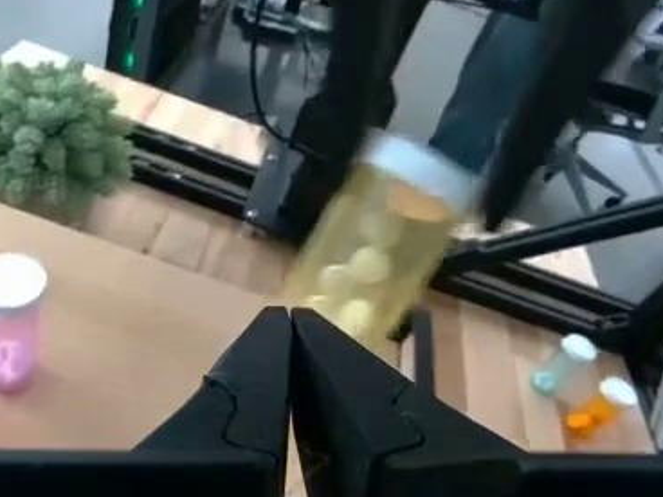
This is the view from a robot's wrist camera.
For this image, is the camera closer to pixel 170,267 or not, when compared with pixel 577,224? Reply YES or NO.
=> YES.
How far is pixel 406,406 from me, looking through this camera?
=> Approx. 7.0 centimetres.
From the camera, how far is pixel 58,85?
=> Approx. 41.7 centimetres.
